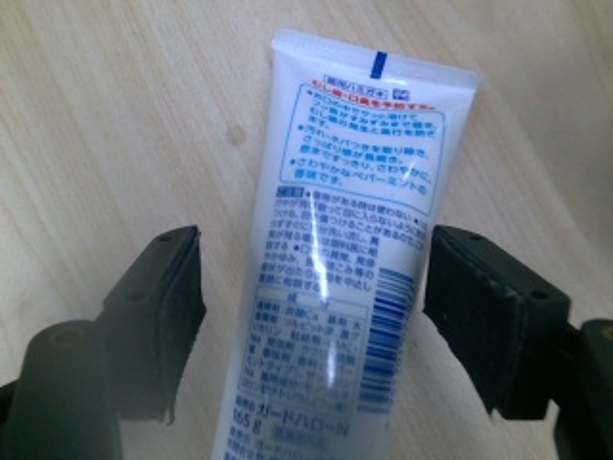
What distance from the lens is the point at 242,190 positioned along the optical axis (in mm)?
129

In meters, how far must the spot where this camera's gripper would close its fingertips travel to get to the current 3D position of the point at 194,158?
0.049

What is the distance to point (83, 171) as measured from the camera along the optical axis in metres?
0.126

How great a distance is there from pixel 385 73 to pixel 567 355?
0.281 feet

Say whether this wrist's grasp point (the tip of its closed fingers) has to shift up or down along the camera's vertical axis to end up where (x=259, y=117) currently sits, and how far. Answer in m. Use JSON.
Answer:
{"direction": "up", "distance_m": 0.042}

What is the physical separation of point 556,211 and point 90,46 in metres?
0.157

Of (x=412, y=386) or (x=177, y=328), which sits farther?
(x=412, y=386)

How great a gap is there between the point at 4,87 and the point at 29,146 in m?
0.022

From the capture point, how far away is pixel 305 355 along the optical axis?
0.303 ft

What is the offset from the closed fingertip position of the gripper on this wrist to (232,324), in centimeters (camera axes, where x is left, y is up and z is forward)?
(2.3, -2.2, 1.3)

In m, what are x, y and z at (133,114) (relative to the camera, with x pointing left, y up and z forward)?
(0.056, 0.037, 0.130)

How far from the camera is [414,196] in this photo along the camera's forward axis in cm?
10.3

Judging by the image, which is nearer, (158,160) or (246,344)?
(246,344)

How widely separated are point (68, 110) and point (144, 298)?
0.306ft

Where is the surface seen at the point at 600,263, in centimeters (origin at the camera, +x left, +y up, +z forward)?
(-8.9, -1.0, 13.2)

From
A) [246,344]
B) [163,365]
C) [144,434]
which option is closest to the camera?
[163,365]

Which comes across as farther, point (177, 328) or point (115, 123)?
point (115, 123)

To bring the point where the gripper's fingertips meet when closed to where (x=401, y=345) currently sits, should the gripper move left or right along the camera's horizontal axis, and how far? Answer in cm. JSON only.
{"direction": "right", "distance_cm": 2.2}

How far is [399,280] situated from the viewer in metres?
0.100

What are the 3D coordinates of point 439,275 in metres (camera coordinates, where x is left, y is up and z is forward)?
(-0.029, -0.010, 0.094)

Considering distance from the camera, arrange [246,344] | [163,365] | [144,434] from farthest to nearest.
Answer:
1. [144,434]
2. [246,344]
3. [163,365]

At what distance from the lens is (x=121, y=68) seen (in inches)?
5.15

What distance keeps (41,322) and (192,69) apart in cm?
9.2

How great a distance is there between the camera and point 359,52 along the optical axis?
12.4cm

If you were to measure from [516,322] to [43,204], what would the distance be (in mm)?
130

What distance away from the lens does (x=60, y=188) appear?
0.125 metres

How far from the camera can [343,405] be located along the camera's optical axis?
0.092 meters
